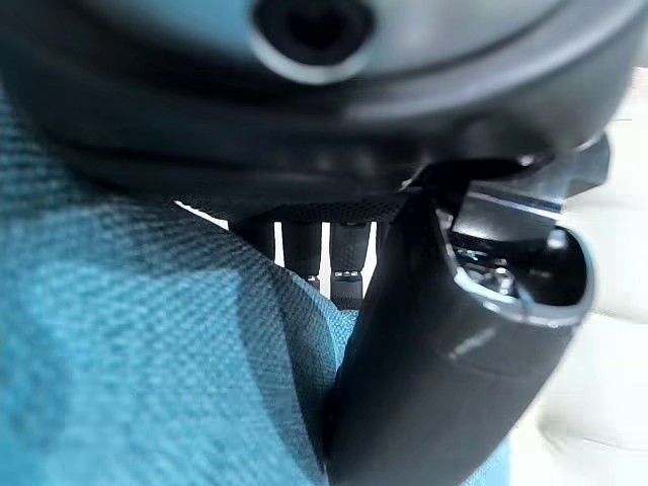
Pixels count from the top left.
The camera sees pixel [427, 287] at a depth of 6.2cm.
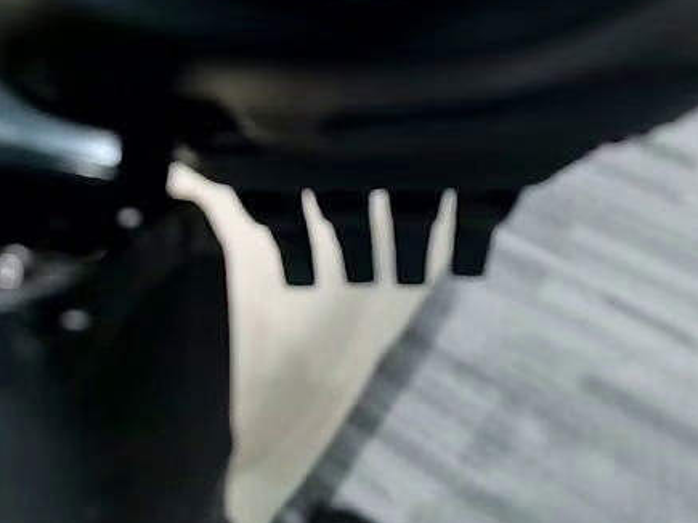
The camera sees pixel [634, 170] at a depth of 77.8cm.
